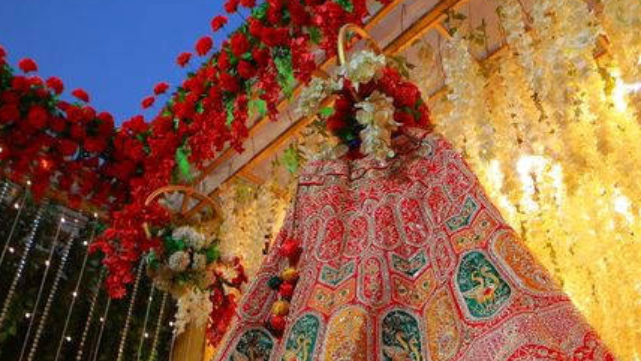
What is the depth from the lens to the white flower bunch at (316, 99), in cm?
180.2
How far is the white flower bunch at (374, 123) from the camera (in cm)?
164.3
